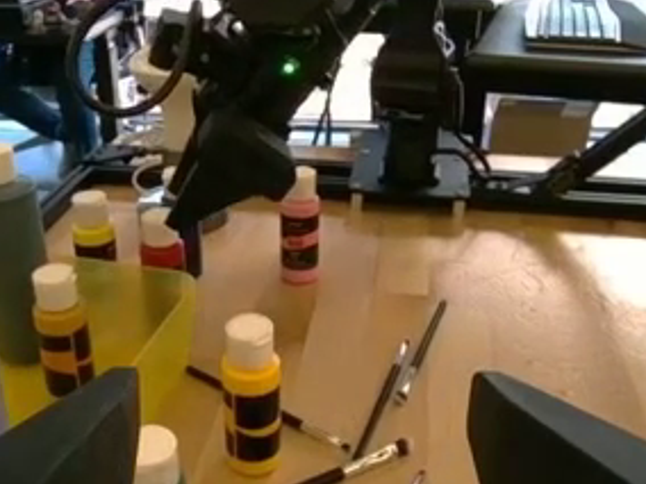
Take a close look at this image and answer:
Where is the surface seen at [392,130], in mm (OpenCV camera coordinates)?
(70, -117, 797)

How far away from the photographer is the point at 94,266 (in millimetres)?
543

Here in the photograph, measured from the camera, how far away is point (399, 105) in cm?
76.2

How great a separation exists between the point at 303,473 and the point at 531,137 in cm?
203.4

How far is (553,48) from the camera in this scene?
1.177 meters

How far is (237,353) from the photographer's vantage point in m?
0.408

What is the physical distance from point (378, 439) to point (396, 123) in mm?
402

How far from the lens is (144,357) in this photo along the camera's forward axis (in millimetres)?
441

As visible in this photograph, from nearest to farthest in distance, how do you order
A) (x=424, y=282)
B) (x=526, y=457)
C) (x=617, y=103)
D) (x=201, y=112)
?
1. (x=526, y=457)
2. (x=201, y=112)
3. (x=424, y=282)
4. (x=617, y=103)

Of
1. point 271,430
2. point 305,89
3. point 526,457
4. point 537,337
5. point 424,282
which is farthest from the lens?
point 424,282

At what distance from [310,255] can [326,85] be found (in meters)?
0.193

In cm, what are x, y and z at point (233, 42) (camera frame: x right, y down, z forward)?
(-5.8, -12.6, 46.6)

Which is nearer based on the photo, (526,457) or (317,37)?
(526,457)

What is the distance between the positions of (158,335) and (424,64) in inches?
16.31

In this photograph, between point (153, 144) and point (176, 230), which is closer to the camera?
point (176, 230)

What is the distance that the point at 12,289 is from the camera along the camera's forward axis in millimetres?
497

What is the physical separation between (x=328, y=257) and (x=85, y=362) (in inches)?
11.25

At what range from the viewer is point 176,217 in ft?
1.669

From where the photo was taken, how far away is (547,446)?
87mm

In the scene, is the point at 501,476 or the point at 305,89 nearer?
the point at 501,476

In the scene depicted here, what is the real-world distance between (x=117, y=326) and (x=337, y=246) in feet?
0.822

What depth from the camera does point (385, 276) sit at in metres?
0.673

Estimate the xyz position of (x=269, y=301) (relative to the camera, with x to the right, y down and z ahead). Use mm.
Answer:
(-47, 51, 629)
